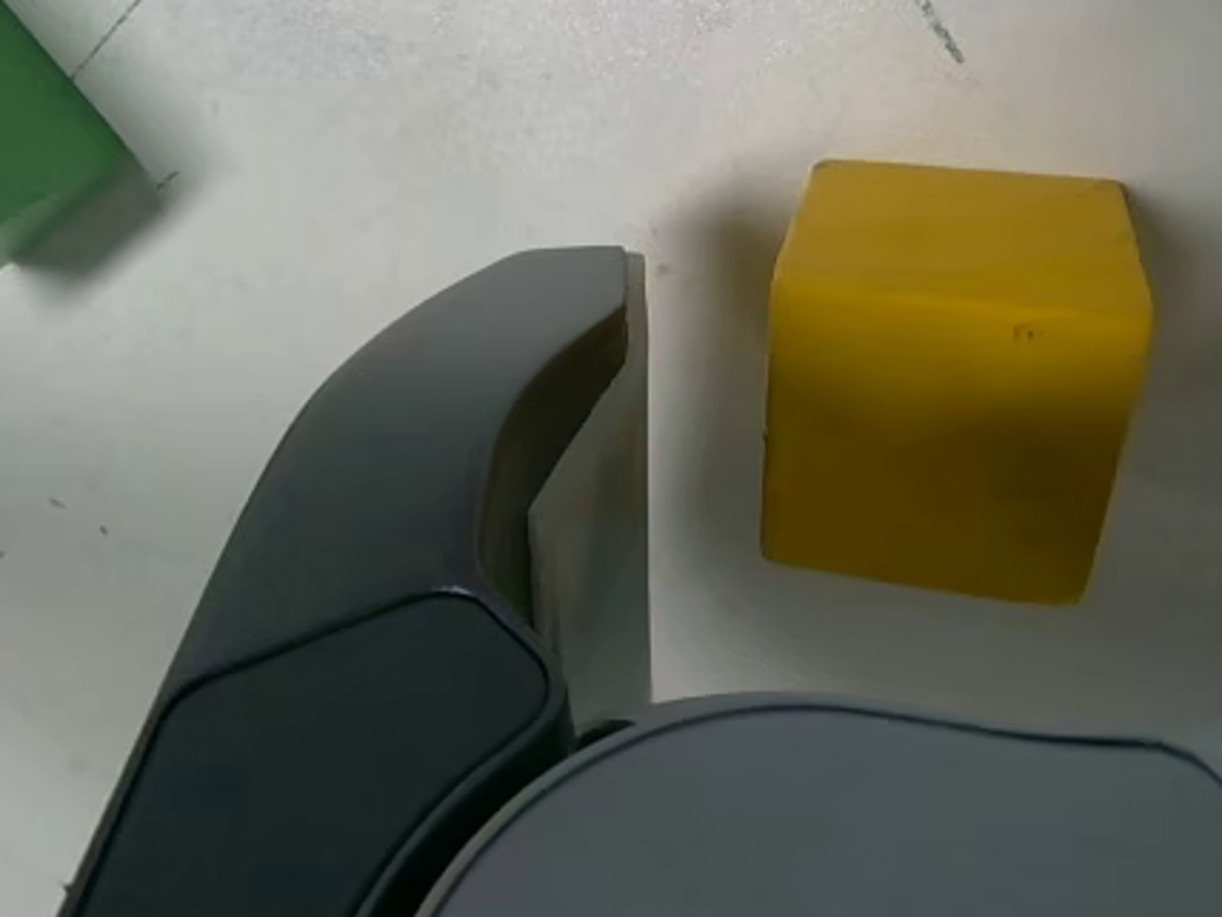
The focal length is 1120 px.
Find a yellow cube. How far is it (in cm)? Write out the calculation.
Position in the image: (952, 378)
Opposite edges: (769, 369), (1139, 397)
Span in the image = √((1139 − 769)² + (397 − 369)²) = 371 px
Real span ≈ 3.6 cm
Depth = focal length × real span ÷ span in the image = 1120 × 3.6 ÷ 371 = 10.9 cm
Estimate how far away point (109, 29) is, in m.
0.168
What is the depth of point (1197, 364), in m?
0.148
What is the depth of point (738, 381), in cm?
16.9
